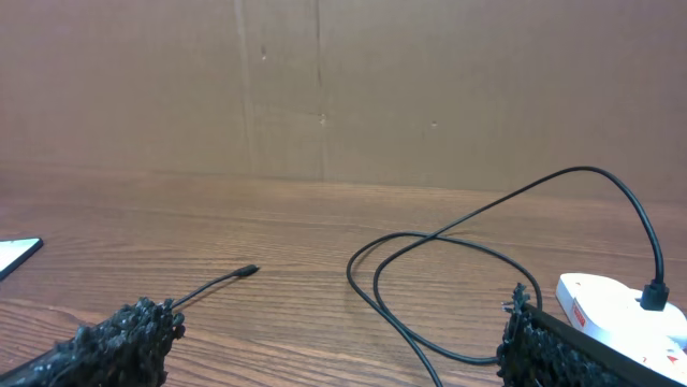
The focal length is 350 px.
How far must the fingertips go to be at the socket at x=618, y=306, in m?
Around 0.288 metres
